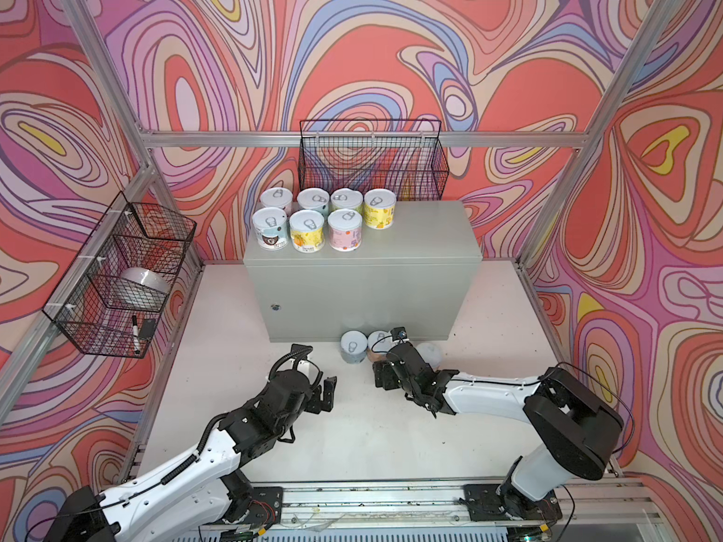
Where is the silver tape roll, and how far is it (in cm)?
(141, 282), 74.7 cm
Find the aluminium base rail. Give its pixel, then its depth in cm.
(448, 520), 73.5 cm
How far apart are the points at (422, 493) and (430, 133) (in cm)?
90.6
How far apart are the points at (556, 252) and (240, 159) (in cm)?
102.4
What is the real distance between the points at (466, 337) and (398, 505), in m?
0.508
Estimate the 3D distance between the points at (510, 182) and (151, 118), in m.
1.034
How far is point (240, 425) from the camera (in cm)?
57.4
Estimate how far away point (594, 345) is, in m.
0.928
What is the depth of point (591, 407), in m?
0.478
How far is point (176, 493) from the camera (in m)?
0.476
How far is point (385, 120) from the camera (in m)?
0.922
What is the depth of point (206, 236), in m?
1.183
